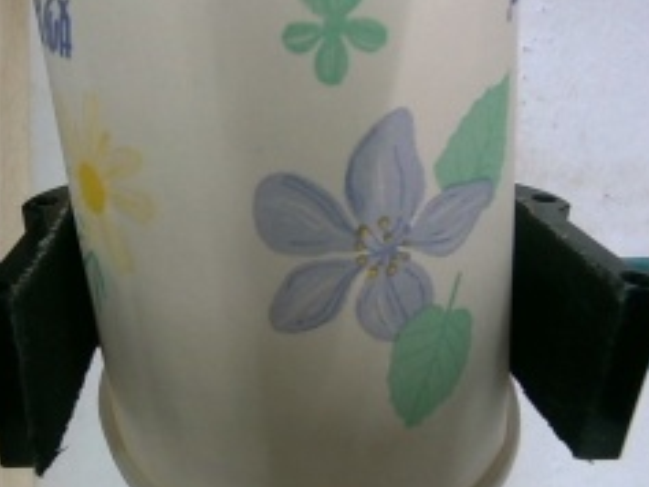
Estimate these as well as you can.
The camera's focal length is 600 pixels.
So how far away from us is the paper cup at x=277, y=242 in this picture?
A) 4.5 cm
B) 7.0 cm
B
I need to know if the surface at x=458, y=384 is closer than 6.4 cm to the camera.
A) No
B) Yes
A
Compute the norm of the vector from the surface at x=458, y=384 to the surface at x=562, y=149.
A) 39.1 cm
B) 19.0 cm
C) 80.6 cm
B
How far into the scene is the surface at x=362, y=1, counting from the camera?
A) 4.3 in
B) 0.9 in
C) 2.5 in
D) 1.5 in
C
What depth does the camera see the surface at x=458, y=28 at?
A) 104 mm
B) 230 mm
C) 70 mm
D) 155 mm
C
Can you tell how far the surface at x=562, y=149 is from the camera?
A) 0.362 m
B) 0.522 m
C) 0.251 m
C
